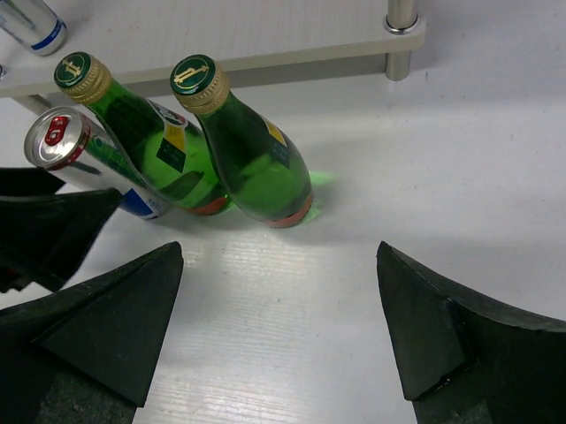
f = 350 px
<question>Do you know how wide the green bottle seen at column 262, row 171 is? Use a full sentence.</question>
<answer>The width of the green bottle seen at column 262, row 171 is 4 cm.</answer>
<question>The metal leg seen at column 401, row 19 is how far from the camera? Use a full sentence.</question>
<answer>Seen from the camera, the metal leg seen at column 401, row 19 lies at a depth of 29 cm.</answer>
